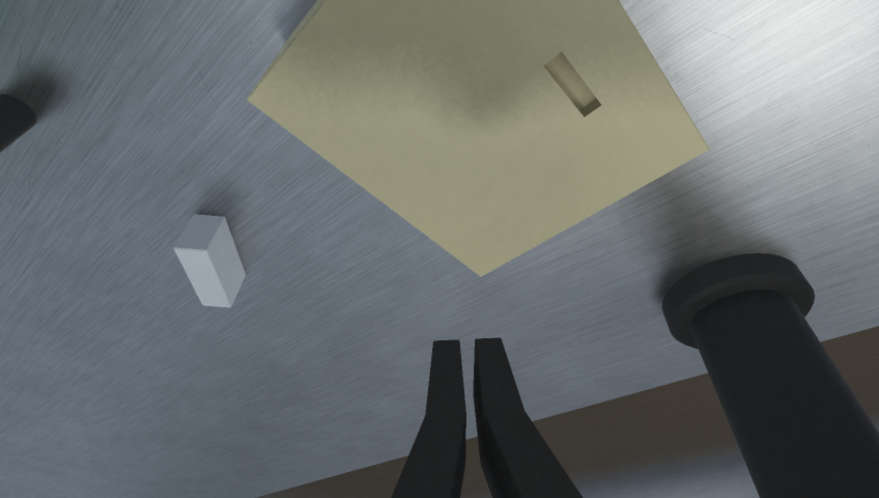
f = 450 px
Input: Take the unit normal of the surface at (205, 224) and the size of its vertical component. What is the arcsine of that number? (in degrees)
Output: 0°
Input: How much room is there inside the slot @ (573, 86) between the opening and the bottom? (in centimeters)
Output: 0.6 centimeters
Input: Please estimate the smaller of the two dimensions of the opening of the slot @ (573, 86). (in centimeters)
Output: 0.7 centimeters
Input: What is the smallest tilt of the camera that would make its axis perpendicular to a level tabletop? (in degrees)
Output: 46°
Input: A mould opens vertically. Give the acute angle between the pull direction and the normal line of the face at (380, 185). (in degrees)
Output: 0°
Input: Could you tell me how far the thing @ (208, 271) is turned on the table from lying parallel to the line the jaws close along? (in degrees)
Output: 84°
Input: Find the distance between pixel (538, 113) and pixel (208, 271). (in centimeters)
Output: 21.9 centimeters
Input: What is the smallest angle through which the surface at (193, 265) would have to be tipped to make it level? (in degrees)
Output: 0°
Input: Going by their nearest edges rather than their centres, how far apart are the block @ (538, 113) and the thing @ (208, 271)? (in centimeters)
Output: 12.2 centimeters
